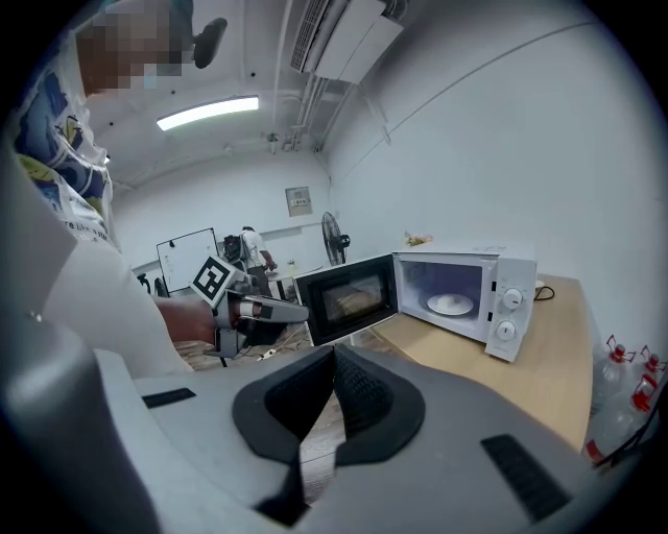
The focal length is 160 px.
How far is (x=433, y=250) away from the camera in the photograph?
414 mm

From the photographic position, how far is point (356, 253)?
262.8 centimetres

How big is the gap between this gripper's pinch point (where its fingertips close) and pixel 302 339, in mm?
1825

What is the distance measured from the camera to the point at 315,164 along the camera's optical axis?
2.83 meters

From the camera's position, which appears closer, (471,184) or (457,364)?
(457,364)

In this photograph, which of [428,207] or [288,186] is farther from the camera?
[288,186]

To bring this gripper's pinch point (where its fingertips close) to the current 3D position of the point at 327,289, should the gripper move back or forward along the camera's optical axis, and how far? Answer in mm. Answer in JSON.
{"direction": "forward", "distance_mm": 362}

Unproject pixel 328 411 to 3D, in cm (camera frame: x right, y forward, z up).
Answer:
(-4.0, 83.2, -97.2)

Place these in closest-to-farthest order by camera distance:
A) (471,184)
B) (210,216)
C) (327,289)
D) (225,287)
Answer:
(225,287) < (327,289) < (471,184) < (210,216)

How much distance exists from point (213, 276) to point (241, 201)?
289.4 centimetres

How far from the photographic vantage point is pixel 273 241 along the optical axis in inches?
106.42

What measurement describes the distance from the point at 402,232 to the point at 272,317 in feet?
5.48

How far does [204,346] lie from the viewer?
1673 mm

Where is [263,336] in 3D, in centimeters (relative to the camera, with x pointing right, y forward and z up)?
(-12.1, 24.4, -12.0)

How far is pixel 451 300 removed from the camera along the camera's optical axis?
44.4 centimetres

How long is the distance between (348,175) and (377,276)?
2.27 m

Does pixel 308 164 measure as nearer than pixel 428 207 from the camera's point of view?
No

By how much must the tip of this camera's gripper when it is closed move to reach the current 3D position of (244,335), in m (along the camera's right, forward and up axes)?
(-0.129, 0.104, -0.053)

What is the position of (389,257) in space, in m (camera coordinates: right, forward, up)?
(0.194, 0.533, 0.031)

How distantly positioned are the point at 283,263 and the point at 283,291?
76.3 cm

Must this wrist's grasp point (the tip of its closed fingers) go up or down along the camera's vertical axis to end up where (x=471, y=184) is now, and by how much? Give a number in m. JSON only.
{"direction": "up", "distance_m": 0.628}

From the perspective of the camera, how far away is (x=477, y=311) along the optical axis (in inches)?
14.66

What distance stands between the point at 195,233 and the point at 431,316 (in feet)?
10.34

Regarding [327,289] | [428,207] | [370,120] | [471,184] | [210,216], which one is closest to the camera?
[327,289]

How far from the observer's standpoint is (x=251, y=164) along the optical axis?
7.867 feet

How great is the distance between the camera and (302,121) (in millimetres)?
1946

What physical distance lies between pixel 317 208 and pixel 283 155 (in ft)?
4.07
